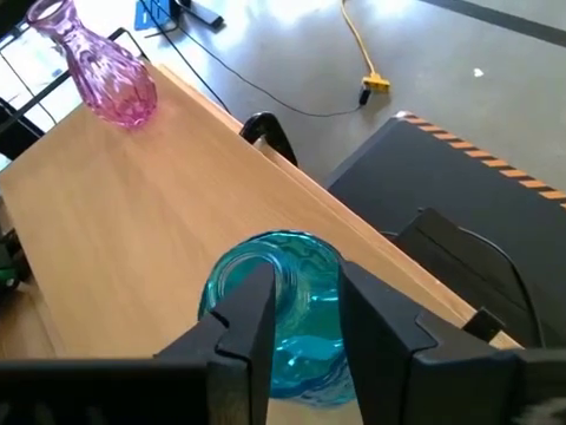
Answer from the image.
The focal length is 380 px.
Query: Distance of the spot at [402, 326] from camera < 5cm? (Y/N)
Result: N.
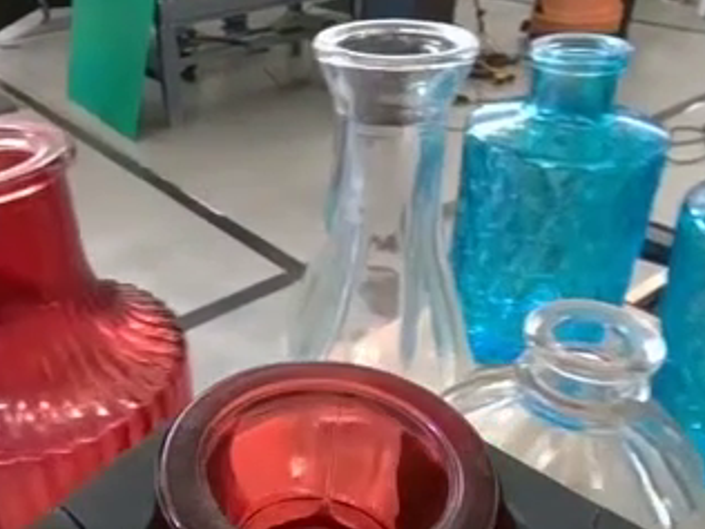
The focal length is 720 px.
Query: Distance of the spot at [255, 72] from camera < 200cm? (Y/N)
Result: N.
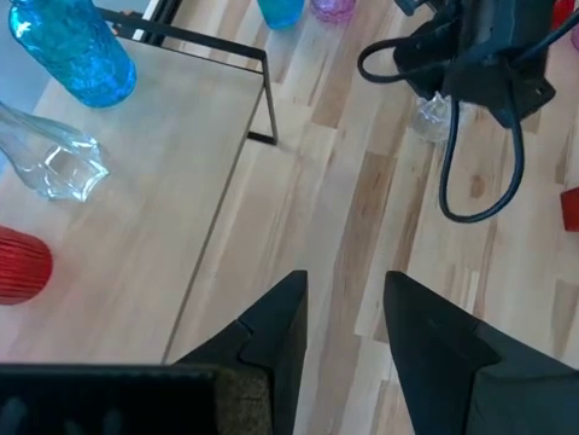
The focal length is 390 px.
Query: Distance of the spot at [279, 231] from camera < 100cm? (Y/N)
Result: Y.
